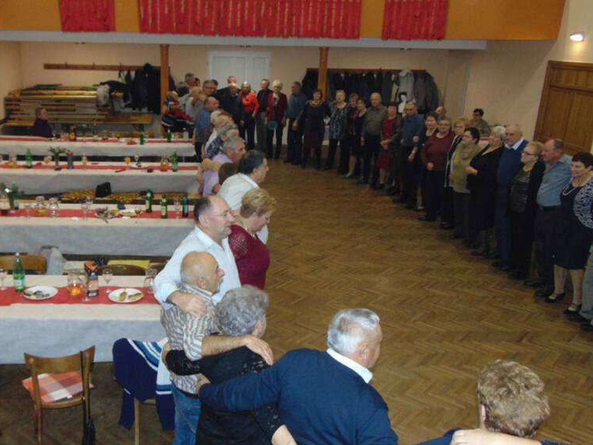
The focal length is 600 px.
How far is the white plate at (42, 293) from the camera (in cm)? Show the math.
Opposite edges: (23, 293), (57, 293)
Real size ≈ 26.2 cm
Size in pixels = 57 - 23 = 34 px
Depth = focal length · real size / size in pixels = 600 · 26.2 / 34 = 462.4 cm
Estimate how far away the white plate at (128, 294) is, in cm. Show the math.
Opposite edges: (108, 295), (144, 295)
Real size ≈ 27.2 cm
Size in pixels = 144 - 108 = 36 px
Depth = focal length · real size / size in pixels = 600 · 27.2 / 36 = 453.3 cm
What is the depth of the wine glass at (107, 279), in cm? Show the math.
Opposite edges: (104, 268), (108, 286)
Real size ≈ 14.9 cm
Size in pixels = √((108 - 104)² + (286 - 268)²) = 18 px
Depth = focal length · real size / size in pixels = 600 · 14.9 / 18 = 496.7 cm
